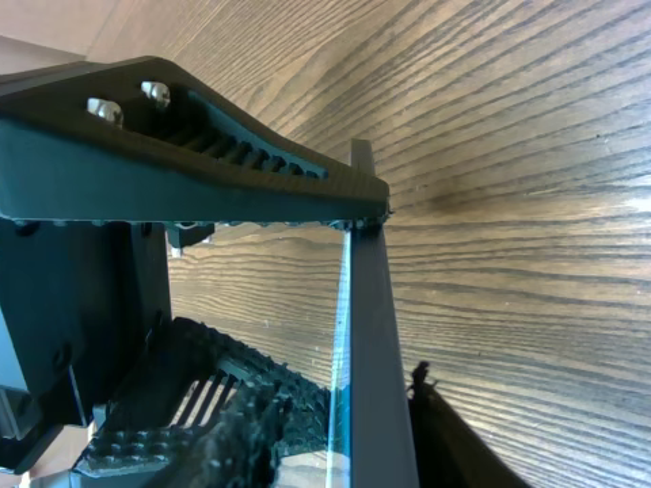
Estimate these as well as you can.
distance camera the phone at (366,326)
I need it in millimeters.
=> 75
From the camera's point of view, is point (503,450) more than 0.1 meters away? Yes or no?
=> Yes
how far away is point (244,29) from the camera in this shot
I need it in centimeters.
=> 36.9
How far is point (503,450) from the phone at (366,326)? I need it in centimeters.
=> 16.9
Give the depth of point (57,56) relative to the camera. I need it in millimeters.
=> 826
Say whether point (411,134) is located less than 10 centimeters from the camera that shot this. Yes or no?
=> No
